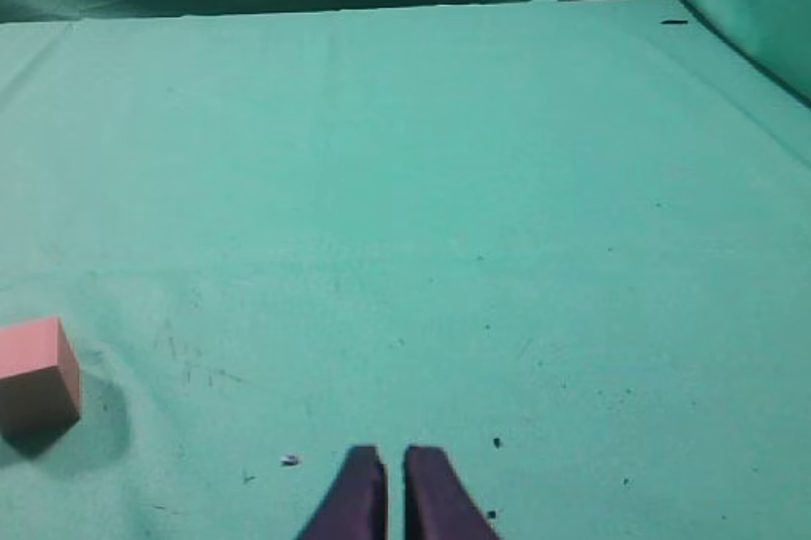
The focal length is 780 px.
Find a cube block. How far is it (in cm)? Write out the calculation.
Position in the image: (29, 368)
Edge pixels: (16, 325), (37, 427)
Apparent size = √((37 − 16)² + (427 − 325)²) = 104 px
Real size ≈ 4.3 cm
Depth = focal length × real size / apparent size = 780 × 4.3 / 104 = 32.2 cm
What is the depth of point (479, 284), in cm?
38.8
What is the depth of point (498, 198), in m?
0.451
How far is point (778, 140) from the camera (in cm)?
49.5
